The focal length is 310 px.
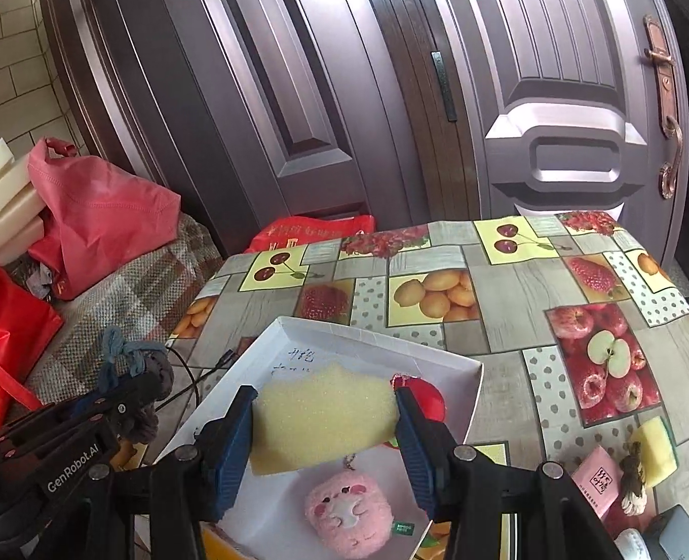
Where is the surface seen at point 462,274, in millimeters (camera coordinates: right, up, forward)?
(169, 10, 425)

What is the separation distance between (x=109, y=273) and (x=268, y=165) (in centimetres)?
49.2

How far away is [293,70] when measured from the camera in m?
0.620

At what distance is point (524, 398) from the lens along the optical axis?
255 millimetres

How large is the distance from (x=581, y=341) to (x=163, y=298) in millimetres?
683

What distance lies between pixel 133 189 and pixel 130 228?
84 millimetres

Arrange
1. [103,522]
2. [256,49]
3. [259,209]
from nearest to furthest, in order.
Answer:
1. [103,522]
2. [256,49]
3. [259,209]

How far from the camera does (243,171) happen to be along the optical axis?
808mm

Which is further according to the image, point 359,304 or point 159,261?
point 159,261

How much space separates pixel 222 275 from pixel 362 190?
0.416 meters

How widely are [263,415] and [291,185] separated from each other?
77.9cm

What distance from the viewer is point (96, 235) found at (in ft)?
1.371

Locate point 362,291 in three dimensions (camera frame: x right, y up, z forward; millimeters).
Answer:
(27, -17, 449)

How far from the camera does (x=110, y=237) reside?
0.443 m

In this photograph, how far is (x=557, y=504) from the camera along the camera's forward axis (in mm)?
46

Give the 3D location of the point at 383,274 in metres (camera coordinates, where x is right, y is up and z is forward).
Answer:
(0.058, 0.008, 0.468)

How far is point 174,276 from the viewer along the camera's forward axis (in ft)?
1.854

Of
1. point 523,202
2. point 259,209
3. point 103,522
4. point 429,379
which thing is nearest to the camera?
point 103,522

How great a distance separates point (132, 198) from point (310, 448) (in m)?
0.583

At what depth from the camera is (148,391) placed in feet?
0.504

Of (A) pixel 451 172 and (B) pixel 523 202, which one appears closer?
(A) pixel 451 172

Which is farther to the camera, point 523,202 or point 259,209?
point 259,209

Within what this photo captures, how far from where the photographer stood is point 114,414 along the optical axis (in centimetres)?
11.8
